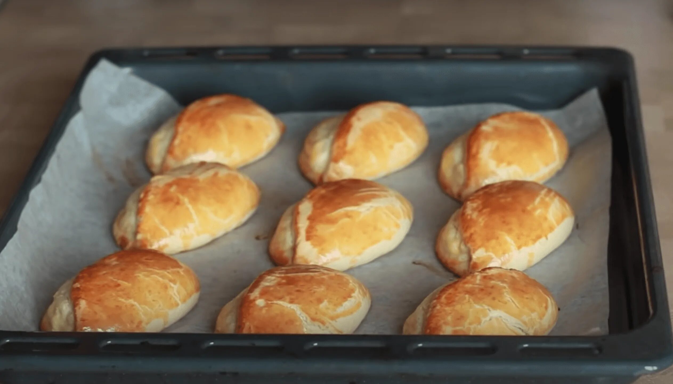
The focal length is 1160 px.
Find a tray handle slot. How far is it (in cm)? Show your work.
Pixel: (451, 349)
Edge pixels: (407, 350), (497, 349)
Span in pixels = √((497 − 407)² + (350 − 349)²) = 90 px
Physical span ≈ 5.4 cm
Distance from the camera = focal length × physical span ÷ span in pixels = 1160 × 5.4 ÷ 90 = 69.6 cm
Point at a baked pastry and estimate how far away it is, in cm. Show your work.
Pixel: (124, 295)
Edge pixels: (45, 313), (197, 280)
Span in pixels = √((197 − 45)² + (313 − 280)²) = 156 px
Physical span ≈ 10.9 cm
Distance from the camera = focal length × physical span ÷ span in pixels = 1160 × 10.9 ÷ 156 = 81.1 cm
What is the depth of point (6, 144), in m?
1.014
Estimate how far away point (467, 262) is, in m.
0.842
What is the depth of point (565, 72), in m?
0.971
